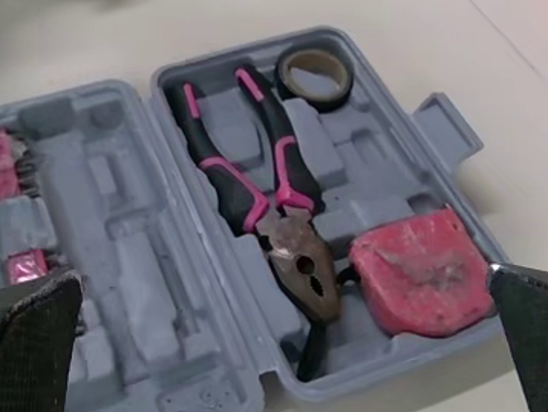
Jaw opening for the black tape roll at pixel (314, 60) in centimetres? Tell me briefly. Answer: About 4.4 cm, judging by the image.
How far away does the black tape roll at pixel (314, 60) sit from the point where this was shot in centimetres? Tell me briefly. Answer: Somewhere near 34.8 cm.
